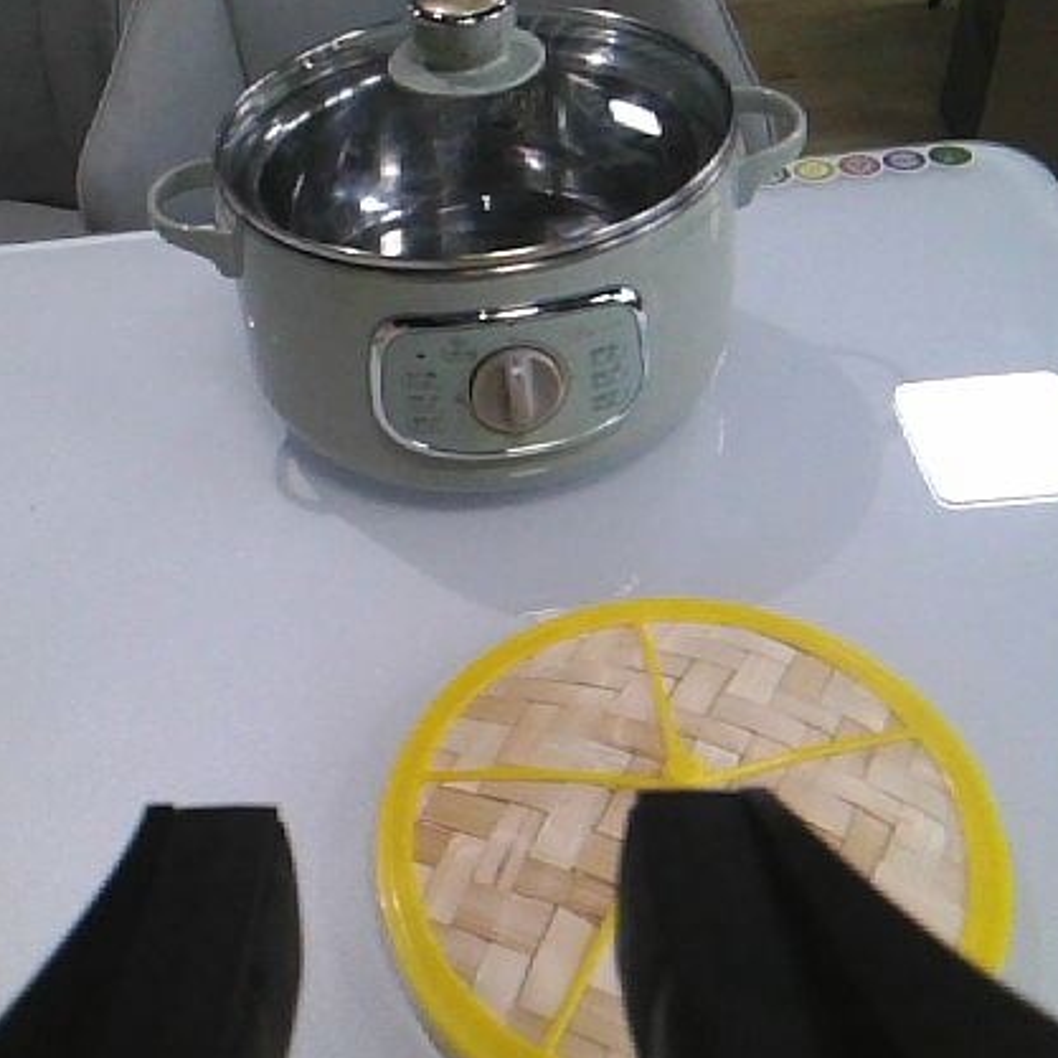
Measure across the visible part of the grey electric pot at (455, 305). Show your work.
Actual size ≈ 25.3 cm
Edge pixels: (216, 140), (724, 332)
Size in pixels = √((724 − 216)² + (332 − 140)²) = 543 px
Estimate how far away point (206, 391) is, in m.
0.694
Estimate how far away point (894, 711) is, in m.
0.474
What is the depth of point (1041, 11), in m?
1.468
